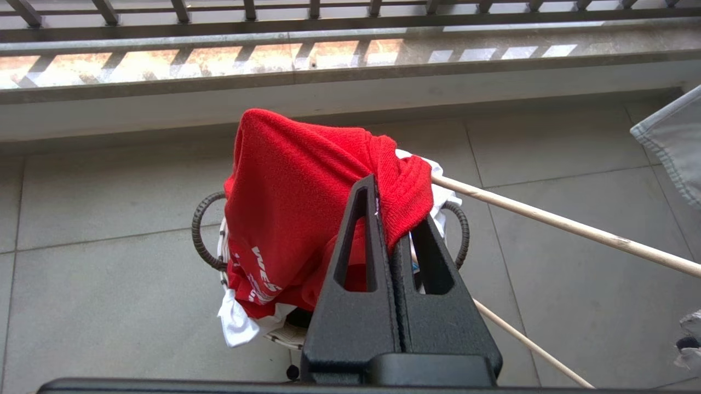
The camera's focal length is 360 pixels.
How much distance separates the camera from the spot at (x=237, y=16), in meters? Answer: 0.717m
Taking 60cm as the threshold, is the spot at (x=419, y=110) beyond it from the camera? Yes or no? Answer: Yes
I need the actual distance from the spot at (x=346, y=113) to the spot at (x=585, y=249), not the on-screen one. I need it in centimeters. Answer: 79.4cm
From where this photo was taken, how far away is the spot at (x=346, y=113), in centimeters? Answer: 98.9cm
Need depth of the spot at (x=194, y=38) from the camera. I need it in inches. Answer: 29.1in
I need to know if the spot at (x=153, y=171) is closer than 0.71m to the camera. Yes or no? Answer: No
